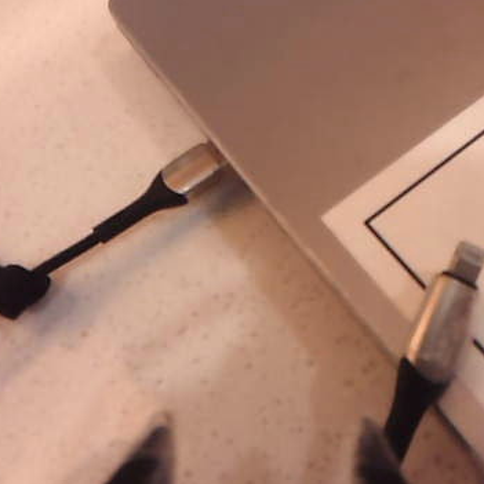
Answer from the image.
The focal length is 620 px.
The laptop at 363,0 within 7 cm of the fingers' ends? no
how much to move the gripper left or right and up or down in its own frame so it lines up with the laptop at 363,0 right 2.0 cm; up 3.9 cm
